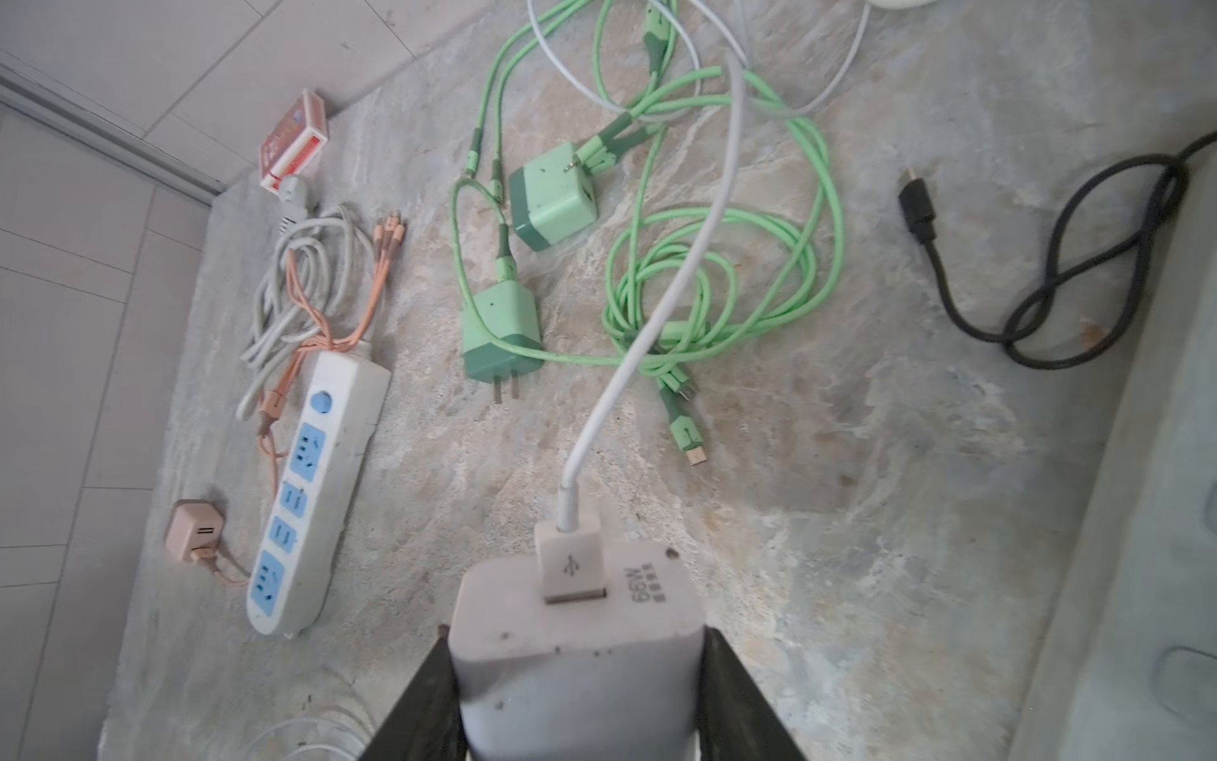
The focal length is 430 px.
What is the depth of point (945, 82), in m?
0.177
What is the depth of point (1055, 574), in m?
0.138
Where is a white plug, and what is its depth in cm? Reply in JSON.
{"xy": [578, 686], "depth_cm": 7.7}
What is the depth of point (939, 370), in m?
0.162
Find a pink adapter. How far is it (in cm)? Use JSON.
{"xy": [194, 531], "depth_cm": 38.3}
